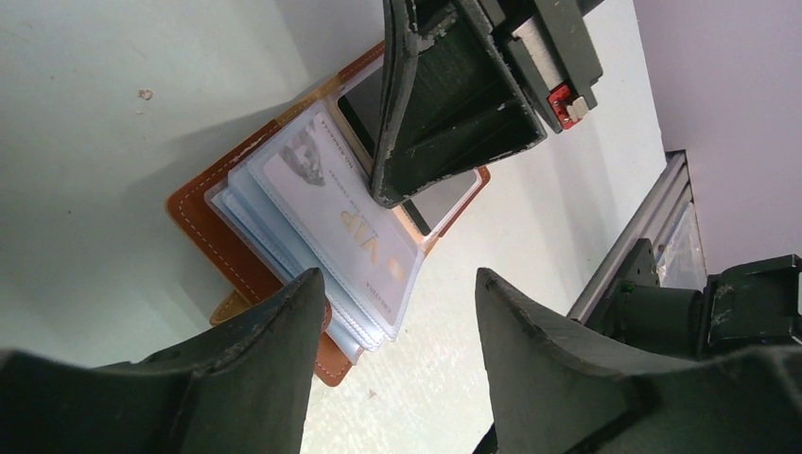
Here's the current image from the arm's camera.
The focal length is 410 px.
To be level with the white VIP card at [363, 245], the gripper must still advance 0.030 m.
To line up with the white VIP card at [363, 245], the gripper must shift left.
